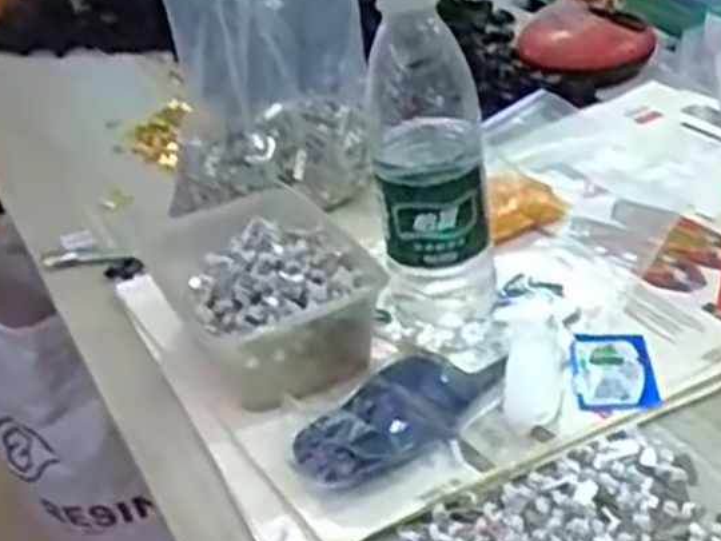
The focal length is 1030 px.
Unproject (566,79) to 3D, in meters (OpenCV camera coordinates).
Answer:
(0.182, -0.168, 0.916)

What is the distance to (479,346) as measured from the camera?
621mm

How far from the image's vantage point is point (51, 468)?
3.849ft

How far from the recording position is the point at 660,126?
2.768 ft

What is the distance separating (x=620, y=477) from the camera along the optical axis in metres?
0.515

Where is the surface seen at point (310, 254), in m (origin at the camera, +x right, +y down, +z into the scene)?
(-0.029, -0.009, 0.620)

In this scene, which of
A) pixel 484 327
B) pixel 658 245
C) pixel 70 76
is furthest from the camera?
pixel 70 76

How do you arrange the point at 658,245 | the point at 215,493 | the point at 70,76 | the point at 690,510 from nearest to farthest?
the point at 690,510 → the point at 215,493 → the point at 658,245 → the point at 70,76

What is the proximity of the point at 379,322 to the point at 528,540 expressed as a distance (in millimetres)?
201

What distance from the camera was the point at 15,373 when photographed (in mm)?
1079

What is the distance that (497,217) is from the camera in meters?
0.713

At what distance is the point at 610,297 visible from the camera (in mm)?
652

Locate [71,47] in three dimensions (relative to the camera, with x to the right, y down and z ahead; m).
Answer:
(-0.290, -0.223, 1.083)

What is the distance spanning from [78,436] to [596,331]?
70.8 cm

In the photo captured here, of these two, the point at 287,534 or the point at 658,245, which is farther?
the point at 658,245

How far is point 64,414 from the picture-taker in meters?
1.136

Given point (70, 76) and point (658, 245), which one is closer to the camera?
point (658, 245)

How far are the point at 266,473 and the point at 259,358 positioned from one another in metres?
0.068

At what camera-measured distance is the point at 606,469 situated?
0.520m

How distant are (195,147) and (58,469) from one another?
0.577m

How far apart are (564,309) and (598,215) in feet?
0.415

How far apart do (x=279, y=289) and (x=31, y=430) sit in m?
0.655
